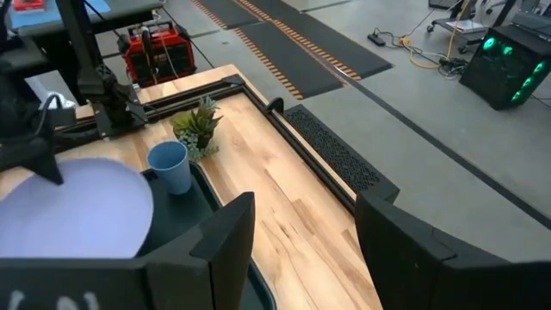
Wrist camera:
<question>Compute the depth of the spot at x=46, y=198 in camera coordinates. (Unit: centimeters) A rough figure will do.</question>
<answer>49 centimeters</answer>
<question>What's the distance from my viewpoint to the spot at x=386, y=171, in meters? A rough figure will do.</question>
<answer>1.79 meters</answer>
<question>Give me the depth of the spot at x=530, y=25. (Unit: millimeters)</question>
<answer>2257 millimeters</answer>
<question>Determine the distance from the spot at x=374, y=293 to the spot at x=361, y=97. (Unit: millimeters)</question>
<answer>2044 millimeters</answer>
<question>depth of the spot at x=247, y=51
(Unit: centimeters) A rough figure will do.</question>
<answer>288 centimeters</answer>
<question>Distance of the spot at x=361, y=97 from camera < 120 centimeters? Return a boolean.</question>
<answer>false</answer>
